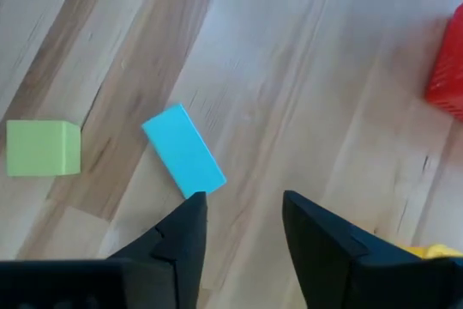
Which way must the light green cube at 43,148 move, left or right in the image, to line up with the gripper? right
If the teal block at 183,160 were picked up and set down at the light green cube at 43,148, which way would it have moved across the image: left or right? left
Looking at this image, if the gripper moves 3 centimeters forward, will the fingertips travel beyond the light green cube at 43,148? nope
